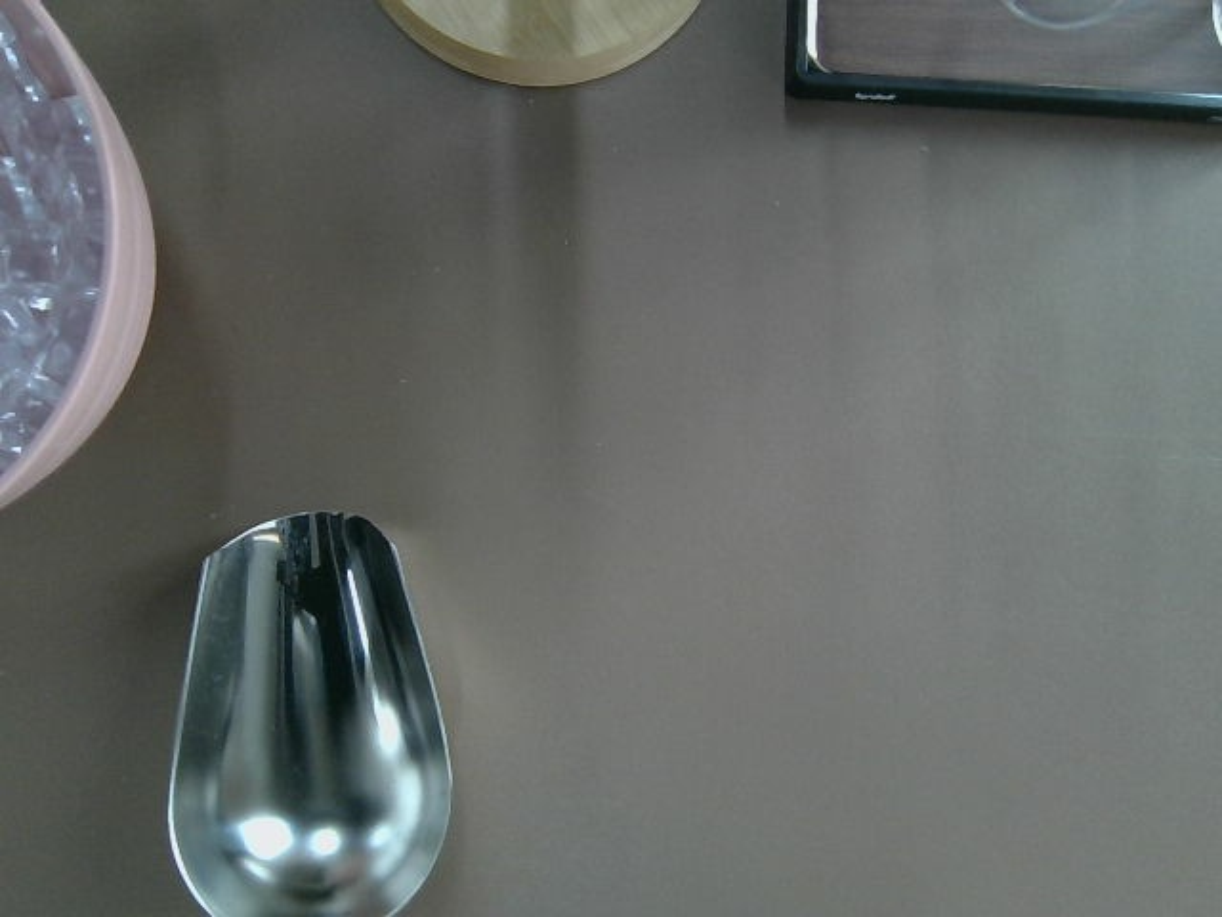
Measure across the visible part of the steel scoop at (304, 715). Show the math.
Physical span ≈ 8.9 cm
Edges: (180, 715), (440, 715)
Span in the image = 440 - 180 = 260 px
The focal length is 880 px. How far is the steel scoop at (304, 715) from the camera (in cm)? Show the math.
Distance = focal length · physical span / span in the image = 880 · 8.9 / 260 = 30.1 cm
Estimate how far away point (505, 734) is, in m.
0.341
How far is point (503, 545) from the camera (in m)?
0.340
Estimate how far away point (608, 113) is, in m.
0.340
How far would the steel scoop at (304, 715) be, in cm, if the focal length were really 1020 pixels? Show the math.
Distance = focal length · physical span / span in the image = 1020 · 8.9 / 260 = 34.9 cm
